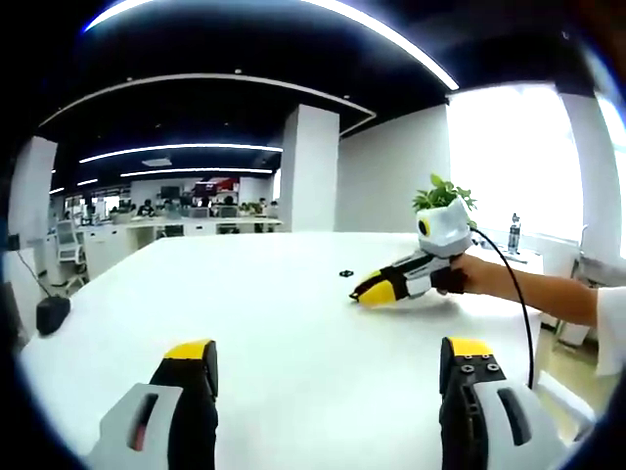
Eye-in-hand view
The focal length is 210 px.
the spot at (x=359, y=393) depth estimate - 0.13 m
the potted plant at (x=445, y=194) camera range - 0.87 m
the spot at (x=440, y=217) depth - 0.25 m
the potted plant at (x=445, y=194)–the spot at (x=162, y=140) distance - 5.34 m
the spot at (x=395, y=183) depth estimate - 2.90 m
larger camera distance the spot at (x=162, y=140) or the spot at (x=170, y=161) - The spot at (x=170, y=161)
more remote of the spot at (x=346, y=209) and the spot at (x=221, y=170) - The spot at (x=221, y=170)
